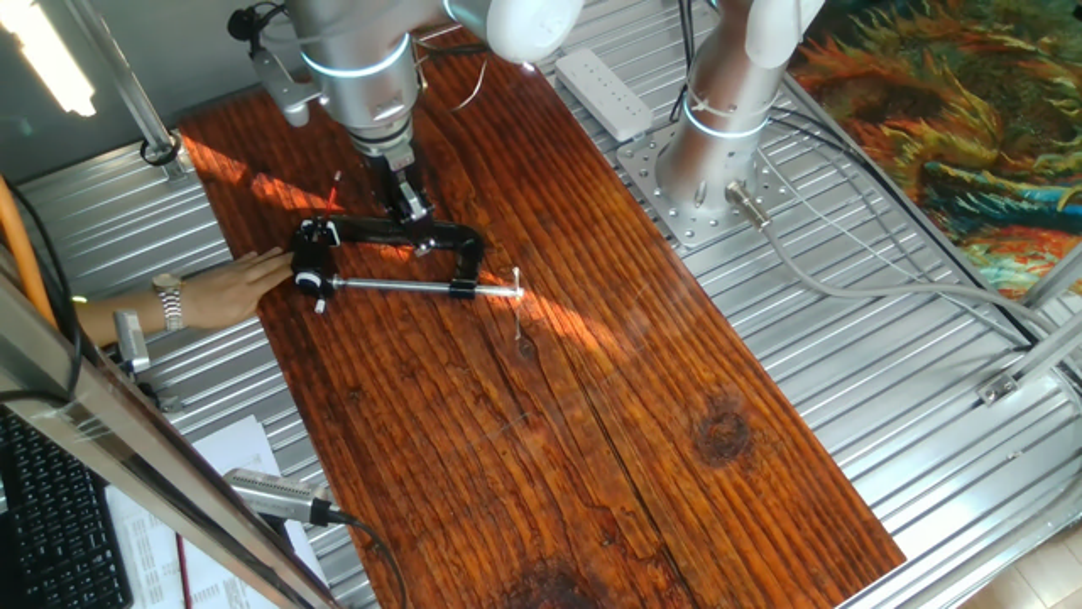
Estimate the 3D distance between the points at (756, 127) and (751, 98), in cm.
7.2
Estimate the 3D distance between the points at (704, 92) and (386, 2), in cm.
54.1
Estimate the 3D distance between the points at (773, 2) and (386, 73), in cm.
46.4
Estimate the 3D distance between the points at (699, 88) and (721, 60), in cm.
6.7
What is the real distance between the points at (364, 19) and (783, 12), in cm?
51.2
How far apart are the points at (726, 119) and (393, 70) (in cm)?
53.3
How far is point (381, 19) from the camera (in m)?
0.674
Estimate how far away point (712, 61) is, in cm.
102.5
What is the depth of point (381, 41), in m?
0.691
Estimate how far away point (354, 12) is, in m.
0.652
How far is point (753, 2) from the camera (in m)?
0.906
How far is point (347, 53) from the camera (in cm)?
68.5
